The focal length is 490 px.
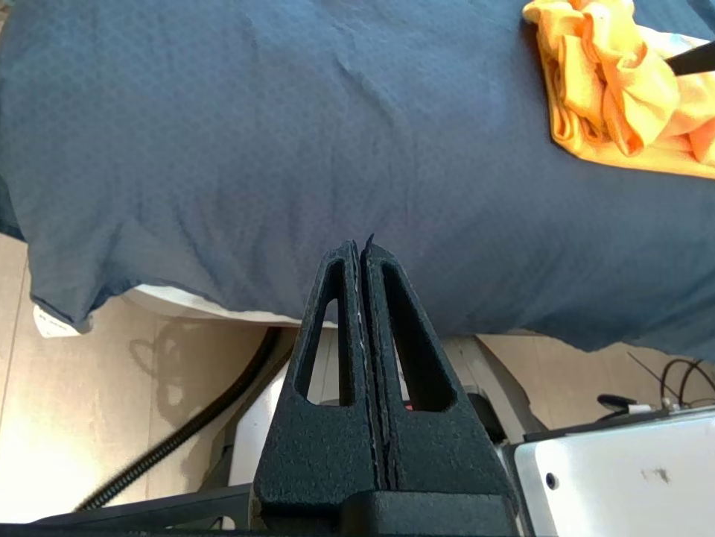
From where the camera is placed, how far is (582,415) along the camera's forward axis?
110.0 cm

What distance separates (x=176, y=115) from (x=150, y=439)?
60.9cm

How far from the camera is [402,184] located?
0.37 m

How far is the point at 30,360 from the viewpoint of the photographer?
703 millimetres

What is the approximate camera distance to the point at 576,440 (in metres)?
0.33

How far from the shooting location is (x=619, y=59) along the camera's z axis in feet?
1.28

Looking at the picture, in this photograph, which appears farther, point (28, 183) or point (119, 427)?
point (119, 427)

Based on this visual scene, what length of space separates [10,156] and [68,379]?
1.773 feet

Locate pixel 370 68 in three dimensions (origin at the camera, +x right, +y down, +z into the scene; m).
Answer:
(0.008, -0.143, 0.350)

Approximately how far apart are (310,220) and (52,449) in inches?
23.44

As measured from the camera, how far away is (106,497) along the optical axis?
0.67 meters

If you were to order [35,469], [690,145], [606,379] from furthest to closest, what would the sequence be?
[606,379] > [35,469] > [690,145]

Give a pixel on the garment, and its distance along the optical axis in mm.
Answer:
(620, 88), 391 mm

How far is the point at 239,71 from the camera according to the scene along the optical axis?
30.5 cm

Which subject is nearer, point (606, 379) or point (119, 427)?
point (119, 427)

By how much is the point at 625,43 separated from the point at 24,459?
2.849 feet

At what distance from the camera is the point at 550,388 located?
3.541 ft

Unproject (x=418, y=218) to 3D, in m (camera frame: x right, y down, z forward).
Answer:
(0.047, -0.040, 0.394)
